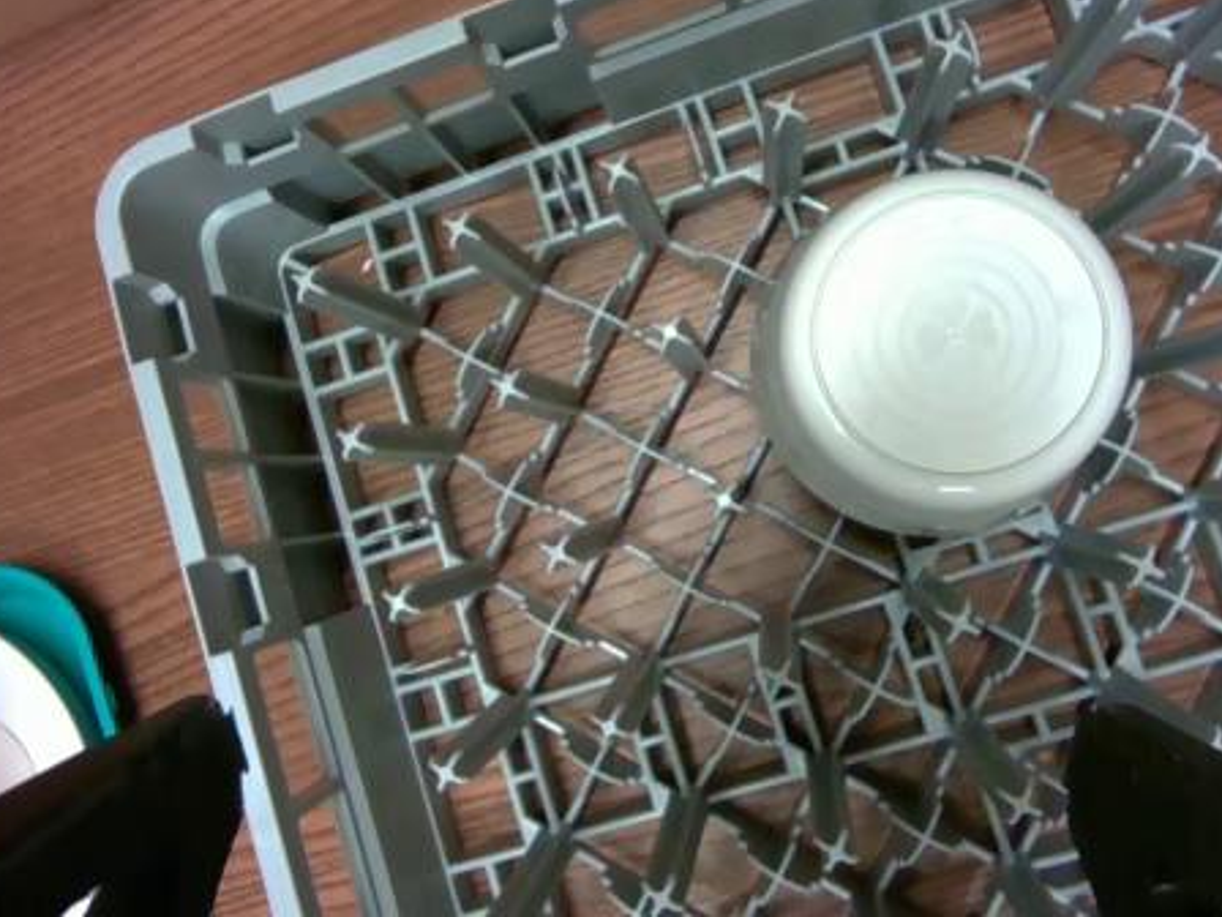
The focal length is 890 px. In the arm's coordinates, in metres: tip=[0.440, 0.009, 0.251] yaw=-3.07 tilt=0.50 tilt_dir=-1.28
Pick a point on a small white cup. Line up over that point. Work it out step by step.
Small white cup: pixel (942, 345)
Spot straight below the gripper: (732, 551)
Gap right in the image ≈ 0.063 m
Gap up in the image ≈ 0.067 m
Image right, in the arm's axes = (cos(yaw), sin(yaw)) = (cos(-3.07), sin(-3.07)) = (-0.997, -0.072)
Image up, in the arm's axes = (-sin(yaw), cos(yaw)) = (0.072, -0.997)
Move = gap right × image right + gap up × image up = 0.063 × (-0.997, -0.072) + 0.067 × (0.072, -0.997) = (-0.058, -0.071) m
Target = tip + move = (0.440, 0.009) + (-0.058, -0.071) = (0.382, -0.062) m
Length of the move = √((-0.058)² + (-0.071)²) = 0.092 m
Lined up to begin with (within 0.02 m)? 0.092 ≥ 0.02, so no
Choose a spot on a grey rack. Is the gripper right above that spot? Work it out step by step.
Grey rack: pixel (437, 372)
Spot straight below the gripper: (732, 551)
Gap right in the image ≈ -0.121 m
Gap up in the image ≈ 0.072 m
Image right, in the arm's axes = (cos(yaw), sin(yaw)) = (cos(-3.07), sin(-3.07)) = (-0.997, -0.072)
Image up, in the arm's axes = (-sin(yaw), cos(yaw)) = (0.072, -0.997)
Move = gap right × image right + gap up × image up = -0.121 × (-0.997, -0.072) + 0.072 × (0.072, -0.997) = (0.126, -0.063) m
Target = tip + move = (0.440, 0.009) + (0.126, -0.063) = (0.566, -0.054) m
Length of the move = √(0.126² + (-0.063)²) = 0.141 m
Lined up (within 0.02 m)? 0.141 ≥ 0.02, so no
